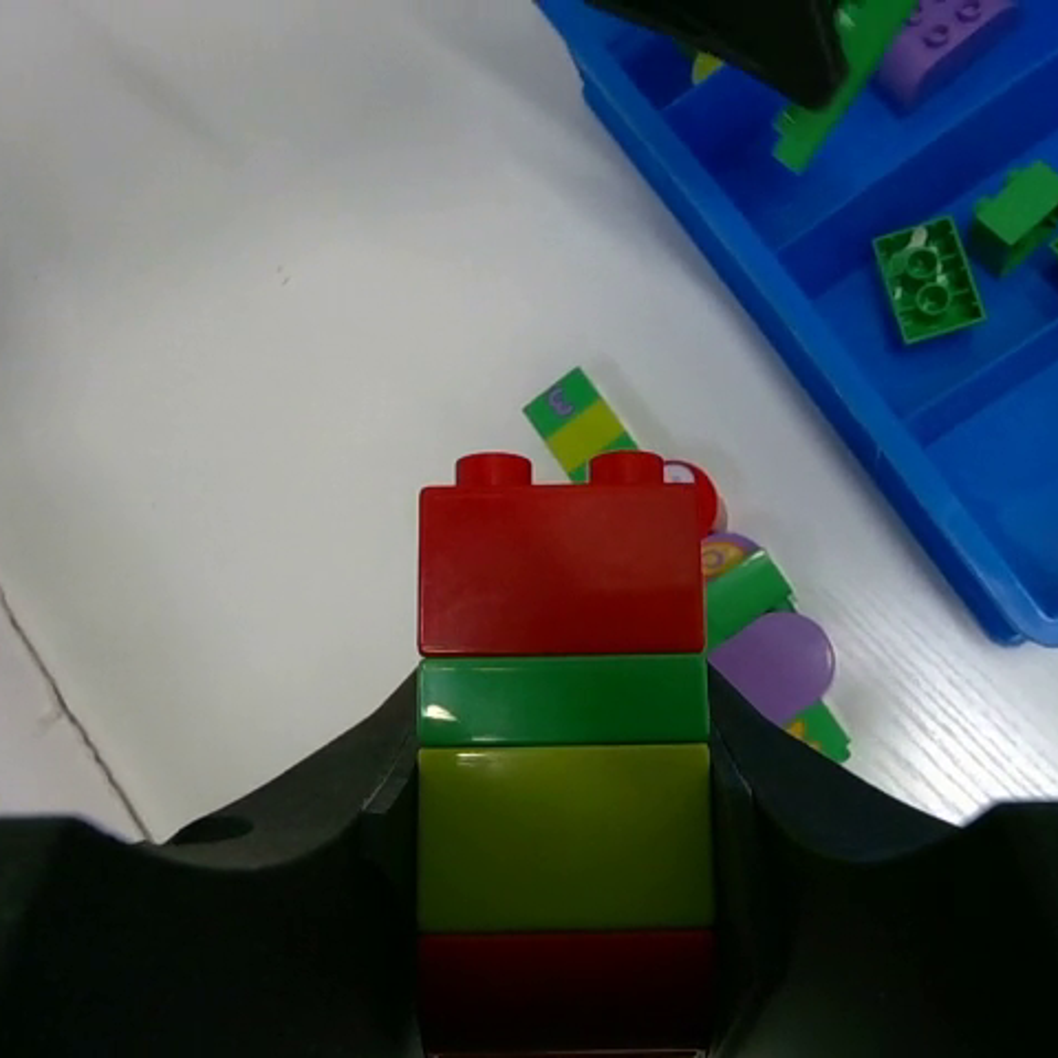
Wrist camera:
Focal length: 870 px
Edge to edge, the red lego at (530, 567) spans 18 mm.
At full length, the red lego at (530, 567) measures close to 30 mm.
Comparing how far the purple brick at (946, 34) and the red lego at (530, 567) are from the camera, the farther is the purple brick.
